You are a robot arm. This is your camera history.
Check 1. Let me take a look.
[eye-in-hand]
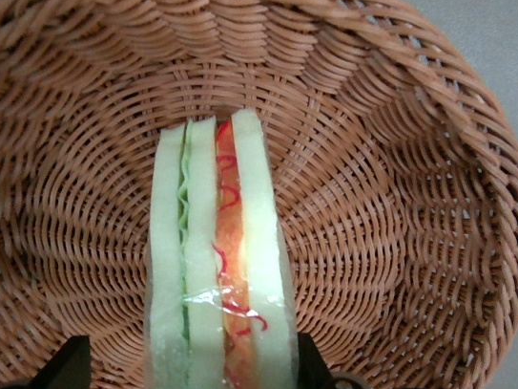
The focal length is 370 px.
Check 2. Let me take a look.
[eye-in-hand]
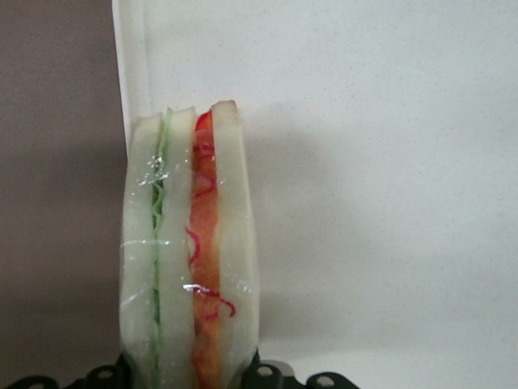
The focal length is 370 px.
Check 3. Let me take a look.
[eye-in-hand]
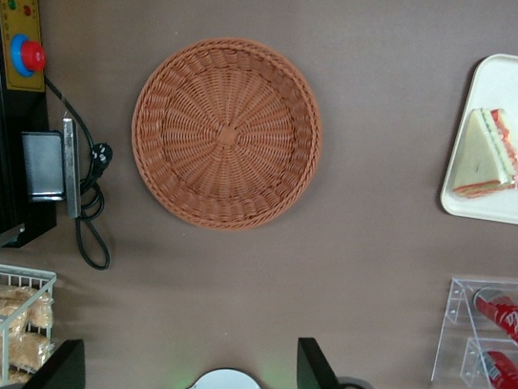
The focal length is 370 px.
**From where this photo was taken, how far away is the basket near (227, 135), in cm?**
60.6 centimetres.

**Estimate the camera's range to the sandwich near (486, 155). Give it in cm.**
Roughly 57.0 centimetres from the viewpoint.

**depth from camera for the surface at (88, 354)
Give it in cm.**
It's roughly 69.8 centimetres from the lens.

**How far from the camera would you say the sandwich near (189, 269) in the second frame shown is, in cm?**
Looks like 11.6 centimetres.

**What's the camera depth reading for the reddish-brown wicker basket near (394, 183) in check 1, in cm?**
19.9 centimetres from the camera.

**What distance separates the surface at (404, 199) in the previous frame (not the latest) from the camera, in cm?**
I'd estimate 19.3 centimetres.

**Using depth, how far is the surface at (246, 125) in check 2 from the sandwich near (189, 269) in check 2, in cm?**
9.5 centimetres or so.

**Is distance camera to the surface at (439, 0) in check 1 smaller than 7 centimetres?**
no

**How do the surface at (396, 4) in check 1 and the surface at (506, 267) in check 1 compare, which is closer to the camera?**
The surface at (396, 4) in check 1 is closest.

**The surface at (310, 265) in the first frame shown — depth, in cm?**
Around 20.7 centimetres.

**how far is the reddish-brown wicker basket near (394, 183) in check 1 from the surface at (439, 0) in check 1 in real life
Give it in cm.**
About 8.9 centimetres.

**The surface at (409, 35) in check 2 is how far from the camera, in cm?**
Around 17.6 centimetres.

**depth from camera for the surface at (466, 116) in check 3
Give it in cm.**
Its depth is about 62.4 centimetres.

